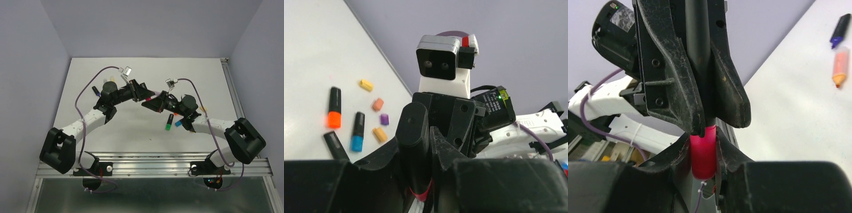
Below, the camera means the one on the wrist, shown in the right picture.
[request] what depth is the white table at column 790, row 115 at
Measure in cm.
[reply] Maybe 40.1 cm.
[request] Could you work out the distance between the pastel orange pen at column 839, row 66 and the surface at column 584, row 97 (cm)?
[reply] Looks like 50.7 cm.
[request] What is the distance between the camera and the black pen barrel at column 697, row 53 (cm)?
[reply] Depth: 9.3 cm.
[request] How far is it from the white table at column 790, row 115 over to the purple-tipped dark pen at column 839, row 29 (cm)?
[reply] They're about 22.1 cm apart.
[request] I'm trying to figure out if the surface at column 822, row 83 or the surface at column 733, row 141 is closer to the camera. Which?
[reply] The surface at column 822, row 83 is closer to the camera.
